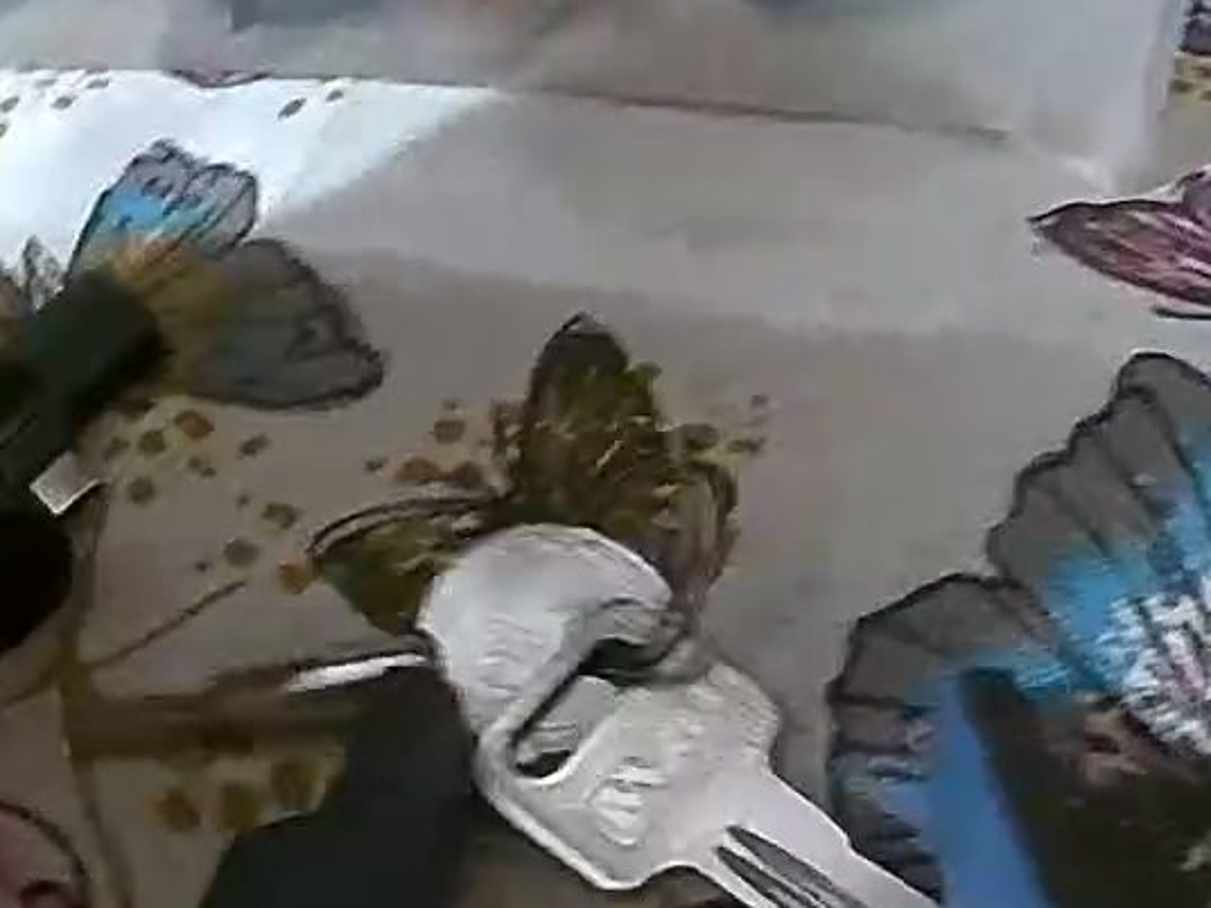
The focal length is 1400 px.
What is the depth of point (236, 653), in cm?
13.0
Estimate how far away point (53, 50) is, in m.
0.192
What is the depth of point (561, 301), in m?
0.160
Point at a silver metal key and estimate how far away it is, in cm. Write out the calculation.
Location: (629, 778)
Opposite edges: (602, 886), (777, 723)
Span in the image = √((777 − 602)² + (886 − 723)²) = 239 px
True span ≈ 2.1 cm
Depth = focal length × true span / span in the image = 1400 × 2.1 / 239 = 12.3 cm
